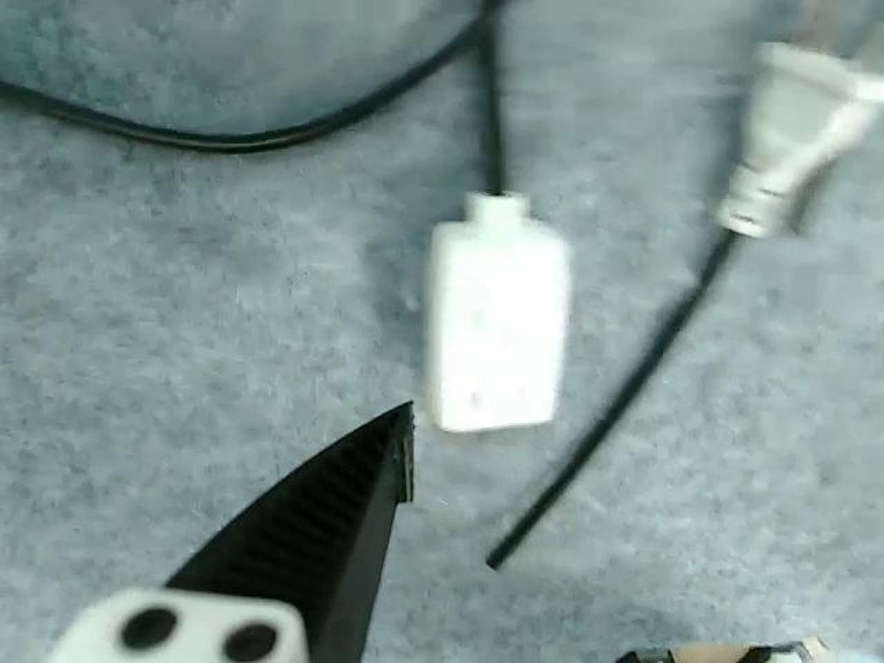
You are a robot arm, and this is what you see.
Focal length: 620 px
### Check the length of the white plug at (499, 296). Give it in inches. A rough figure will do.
2in.

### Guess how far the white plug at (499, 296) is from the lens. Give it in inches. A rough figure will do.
6in.

